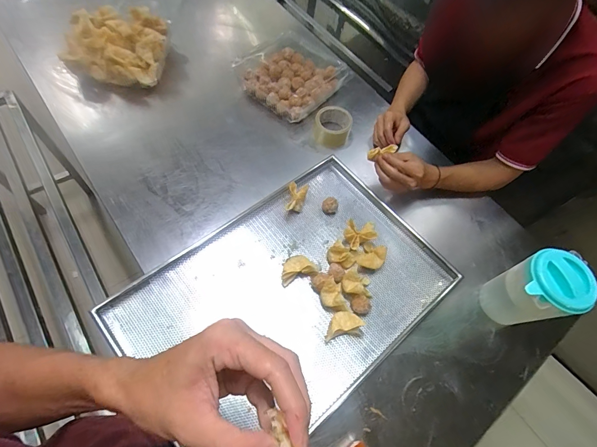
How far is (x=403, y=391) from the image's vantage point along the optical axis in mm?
631

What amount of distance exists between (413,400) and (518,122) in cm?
65.5

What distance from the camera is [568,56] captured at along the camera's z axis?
0.653 meters

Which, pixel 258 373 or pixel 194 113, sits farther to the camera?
pixel 194 113

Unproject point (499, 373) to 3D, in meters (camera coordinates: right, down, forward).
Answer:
(0.407, 0.303, 0.672)

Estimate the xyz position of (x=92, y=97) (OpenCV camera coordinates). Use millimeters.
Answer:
(-563, -346, 910)

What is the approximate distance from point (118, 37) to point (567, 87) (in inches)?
42.23

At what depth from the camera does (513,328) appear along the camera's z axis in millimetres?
714

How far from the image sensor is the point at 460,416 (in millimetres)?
620

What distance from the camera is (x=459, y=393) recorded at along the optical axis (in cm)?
64.2

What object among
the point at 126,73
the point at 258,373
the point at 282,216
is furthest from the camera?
the point at 126,73

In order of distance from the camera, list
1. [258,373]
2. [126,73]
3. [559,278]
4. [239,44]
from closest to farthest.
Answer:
[258,373] → [559,278] → [126,73] → [239,44]

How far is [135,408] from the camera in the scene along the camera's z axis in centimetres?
22.5

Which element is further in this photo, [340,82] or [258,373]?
[340,82]

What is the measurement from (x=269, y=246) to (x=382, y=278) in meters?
0.258

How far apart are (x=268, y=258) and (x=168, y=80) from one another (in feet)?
1.999

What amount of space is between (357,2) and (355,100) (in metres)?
0.971

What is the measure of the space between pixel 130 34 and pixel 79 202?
1136 mm

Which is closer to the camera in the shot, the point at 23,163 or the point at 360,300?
the point at 360,300

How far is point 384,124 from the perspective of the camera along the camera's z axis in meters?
0.870

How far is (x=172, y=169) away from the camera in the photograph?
800mm

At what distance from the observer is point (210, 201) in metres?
0.769

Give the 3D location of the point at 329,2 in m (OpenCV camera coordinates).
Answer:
(0.159, -1.136, 1.708)
